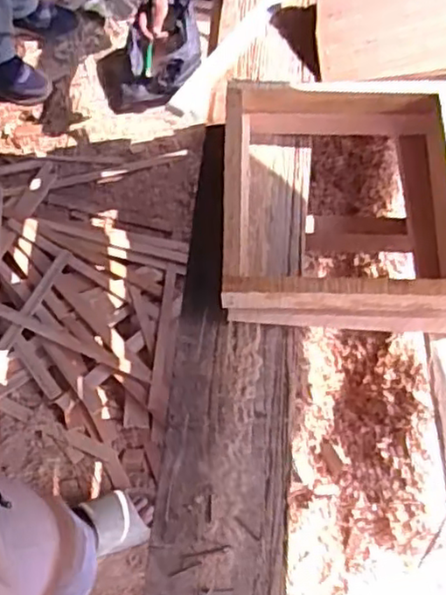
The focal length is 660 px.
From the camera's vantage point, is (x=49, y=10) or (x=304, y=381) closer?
(x=304, y=381)

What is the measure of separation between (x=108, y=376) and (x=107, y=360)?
3.7cm

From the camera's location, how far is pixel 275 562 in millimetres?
693

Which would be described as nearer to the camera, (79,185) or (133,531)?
(133,531)

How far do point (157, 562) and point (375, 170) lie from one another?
856 mm

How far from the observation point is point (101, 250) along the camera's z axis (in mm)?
1618

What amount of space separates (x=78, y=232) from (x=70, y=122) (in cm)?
33.9

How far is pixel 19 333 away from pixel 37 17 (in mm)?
938

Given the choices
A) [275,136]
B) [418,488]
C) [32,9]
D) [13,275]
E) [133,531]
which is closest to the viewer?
[275,136]

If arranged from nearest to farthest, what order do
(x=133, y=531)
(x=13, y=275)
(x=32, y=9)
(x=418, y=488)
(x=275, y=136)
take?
1. (x=275, y=136)
2. (x=418, y=488)
3. (x=133, y=531)
4. (x=13, y=275)
5. (x=32, y=9)

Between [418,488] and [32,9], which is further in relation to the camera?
[32,9]

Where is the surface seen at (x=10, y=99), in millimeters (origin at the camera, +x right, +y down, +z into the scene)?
(-588, -535, 1851)

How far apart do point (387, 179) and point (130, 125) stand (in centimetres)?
81.6

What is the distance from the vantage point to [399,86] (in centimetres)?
92.2

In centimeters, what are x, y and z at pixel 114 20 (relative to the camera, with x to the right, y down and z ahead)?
(-31.2, -76.0, 194.8)

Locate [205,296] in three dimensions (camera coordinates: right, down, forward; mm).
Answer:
(-25, 1, 859)

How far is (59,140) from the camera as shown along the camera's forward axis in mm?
1784

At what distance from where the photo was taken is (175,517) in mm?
717

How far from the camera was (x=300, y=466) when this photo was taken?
3.912 ft

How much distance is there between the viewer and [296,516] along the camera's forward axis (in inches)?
45.88

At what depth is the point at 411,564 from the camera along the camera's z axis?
1122 millimetres

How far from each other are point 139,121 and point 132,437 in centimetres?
89.3

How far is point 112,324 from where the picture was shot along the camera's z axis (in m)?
1.537
